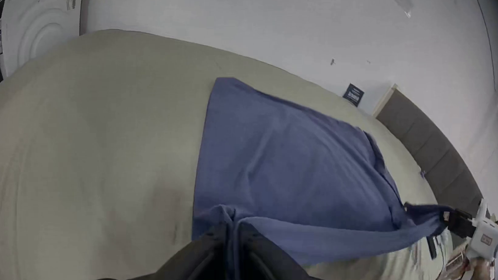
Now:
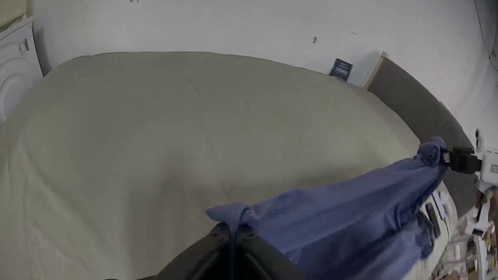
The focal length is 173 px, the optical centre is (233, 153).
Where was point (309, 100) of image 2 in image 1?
[320, 106]
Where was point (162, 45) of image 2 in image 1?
[194, 38]
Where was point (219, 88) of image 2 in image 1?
[242, 76]
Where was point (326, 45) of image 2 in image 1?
[341, 68]
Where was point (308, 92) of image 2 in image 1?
[321, 101]
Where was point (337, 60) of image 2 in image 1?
[350, 85]
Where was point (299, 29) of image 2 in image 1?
[319, 50]
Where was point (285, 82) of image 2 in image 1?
[301, 89]
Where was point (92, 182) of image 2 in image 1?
[113, 106]
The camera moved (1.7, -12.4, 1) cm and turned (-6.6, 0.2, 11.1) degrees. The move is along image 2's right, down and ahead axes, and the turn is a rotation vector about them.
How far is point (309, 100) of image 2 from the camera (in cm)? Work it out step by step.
Same point in image 1: (320, 106)
Lens distortion: too large to triangulate
Estimated depth ≈ 58.5 cm
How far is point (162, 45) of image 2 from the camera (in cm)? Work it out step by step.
Same point in image 1: (194, 38)
Lens distortion: too large to triangulate
Estimated depth ≈ 73.1 cm
